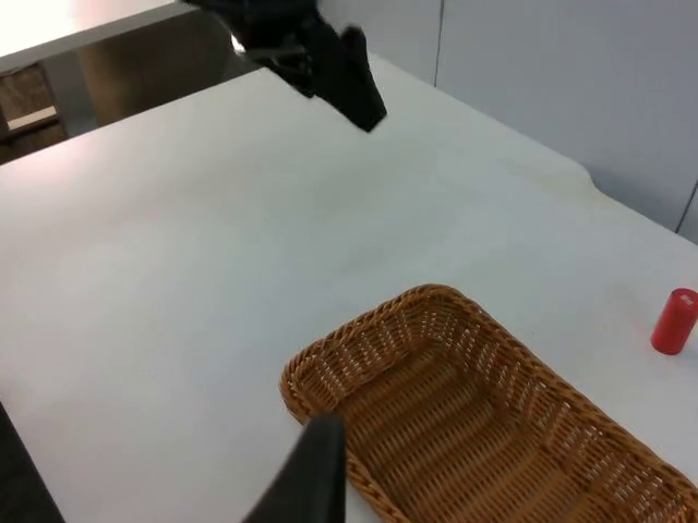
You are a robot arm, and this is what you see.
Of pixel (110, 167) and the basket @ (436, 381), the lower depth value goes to the basket @ (436, 381).
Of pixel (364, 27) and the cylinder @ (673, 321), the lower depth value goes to the cylinder @ (673, 321).
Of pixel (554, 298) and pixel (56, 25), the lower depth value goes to pixel (554, 298).
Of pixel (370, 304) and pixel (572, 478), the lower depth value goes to pixel (572, 478).
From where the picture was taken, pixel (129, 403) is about 58.4 cm away.
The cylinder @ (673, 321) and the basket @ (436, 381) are 22.4 cm apart.
